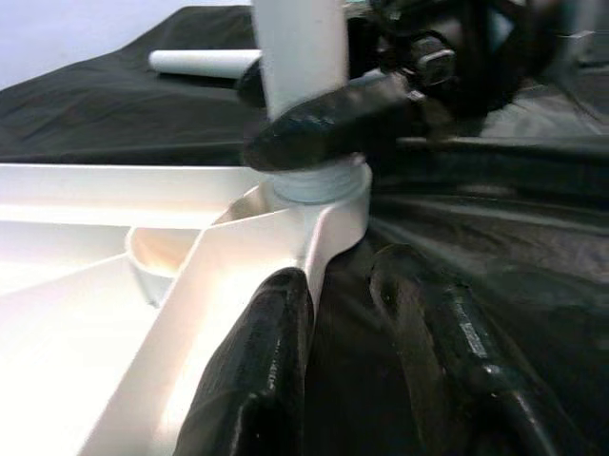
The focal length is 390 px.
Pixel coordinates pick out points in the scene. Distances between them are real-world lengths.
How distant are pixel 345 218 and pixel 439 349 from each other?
0.402ft

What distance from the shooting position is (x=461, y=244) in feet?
0.661

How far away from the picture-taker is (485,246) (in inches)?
7.83

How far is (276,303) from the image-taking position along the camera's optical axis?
77 mm

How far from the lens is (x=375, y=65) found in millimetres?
176

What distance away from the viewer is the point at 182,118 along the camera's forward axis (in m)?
0.335

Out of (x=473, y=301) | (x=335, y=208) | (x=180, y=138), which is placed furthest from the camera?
(x=180, y=138)

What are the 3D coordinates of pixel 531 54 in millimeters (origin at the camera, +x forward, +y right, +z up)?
(146, 84, 66)

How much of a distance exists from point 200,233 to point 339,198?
0.063 m

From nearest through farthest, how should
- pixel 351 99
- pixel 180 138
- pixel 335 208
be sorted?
pixel 351 99 < pixel 335 208 < pixel 180 138

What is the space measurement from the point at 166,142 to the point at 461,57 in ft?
0.760

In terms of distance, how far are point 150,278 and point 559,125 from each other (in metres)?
0.272

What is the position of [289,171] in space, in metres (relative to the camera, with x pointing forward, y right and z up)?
(0.159, -0.008, 0.023)

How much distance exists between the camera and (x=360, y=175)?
0.181m

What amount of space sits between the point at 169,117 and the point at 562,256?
309 mm

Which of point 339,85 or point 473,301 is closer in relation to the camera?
point 473,301

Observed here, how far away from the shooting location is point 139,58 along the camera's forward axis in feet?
1.585

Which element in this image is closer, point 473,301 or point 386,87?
point 473,301

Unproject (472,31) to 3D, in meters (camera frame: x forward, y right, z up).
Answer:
(0.139, 0.059, 0.071)

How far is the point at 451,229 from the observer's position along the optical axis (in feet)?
0.693

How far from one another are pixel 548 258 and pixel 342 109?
13.0 cm

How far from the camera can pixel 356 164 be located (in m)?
0.175

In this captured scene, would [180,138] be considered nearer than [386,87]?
No
